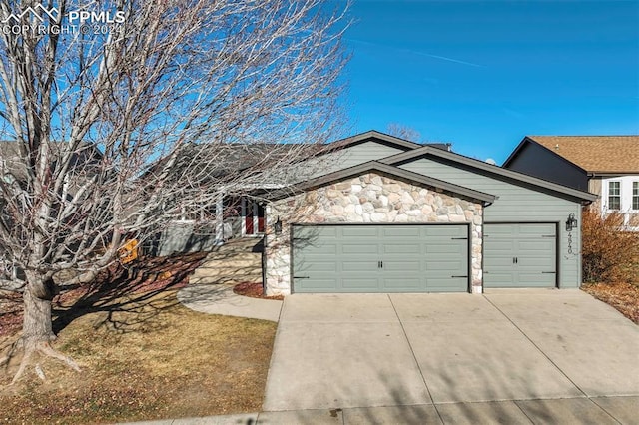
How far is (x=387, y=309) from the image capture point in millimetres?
8562

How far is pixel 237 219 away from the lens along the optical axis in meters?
16.1

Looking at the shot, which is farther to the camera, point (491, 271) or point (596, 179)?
point (596, 179)

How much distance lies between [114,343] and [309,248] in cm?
501

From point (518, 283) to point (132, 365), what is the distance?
9.97m

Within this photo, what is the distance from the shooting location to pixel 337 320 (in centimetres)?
787

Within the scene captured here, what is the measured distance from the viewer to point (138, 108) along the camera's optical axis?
582cm

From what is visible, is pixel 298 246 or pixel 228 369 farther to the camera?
pixel 298 246

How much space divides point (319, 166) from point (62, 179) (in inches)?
291

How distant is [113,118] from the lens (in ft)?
18.0

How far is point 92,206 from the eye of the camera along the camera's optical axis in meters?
5.44

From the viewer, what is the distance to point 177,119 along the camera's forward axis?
6.18 m

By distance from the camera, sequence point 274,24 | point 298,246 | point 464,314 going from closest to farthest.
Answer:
point 274,24
point 464,314
point 298,246

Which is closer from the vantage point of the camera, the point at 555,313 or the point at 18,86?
the point at 18,86

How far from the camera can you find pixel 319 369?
5.76m

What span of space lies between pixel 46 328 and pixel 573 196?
13.1 meters

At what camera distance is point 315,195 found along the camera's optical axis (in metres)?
9.95

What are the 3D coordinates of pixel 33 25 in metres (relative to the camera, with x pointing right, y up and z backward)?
(-4.13, 2.70, -5.28)

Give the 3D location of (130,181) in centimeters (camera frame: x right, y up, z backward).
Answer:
(-289, 48, -558)

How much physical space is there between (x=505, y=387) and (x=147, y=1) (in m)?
7.78

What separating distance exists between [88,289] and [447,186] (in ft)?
33.8

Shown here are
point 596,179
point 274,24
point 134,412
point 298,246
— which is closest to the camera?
point 134,412

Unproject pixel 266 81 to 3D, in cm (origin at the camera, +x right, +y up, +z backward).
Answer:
(-103, 252, -702)
